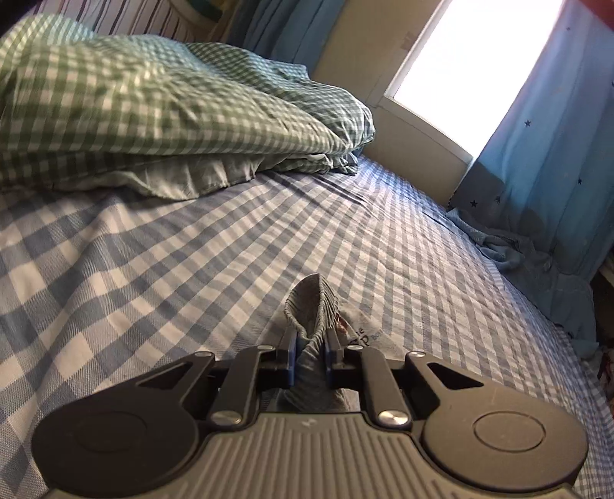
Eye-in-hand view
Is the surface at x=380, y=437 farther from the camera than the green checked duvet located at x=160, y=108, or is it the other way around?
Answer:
The green checked duvet located at x=160, y=108 is further.
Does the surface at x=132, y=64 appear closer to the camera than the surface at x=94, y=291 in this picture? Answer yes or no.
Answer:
No
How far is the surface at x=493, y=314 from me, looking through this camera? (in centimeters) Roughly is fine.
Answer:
Looks like 50 cm.
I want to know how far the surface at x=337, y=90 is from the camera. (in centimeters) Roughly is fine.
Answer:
70 cm, roughly.
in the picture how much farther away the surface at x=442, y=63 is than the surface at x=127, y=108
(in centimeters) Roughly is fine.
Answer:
Approximately 77 cm.
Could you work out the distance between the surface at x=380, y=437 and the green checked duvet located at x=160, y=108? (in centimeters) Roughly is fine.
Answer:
I get 33 cm.
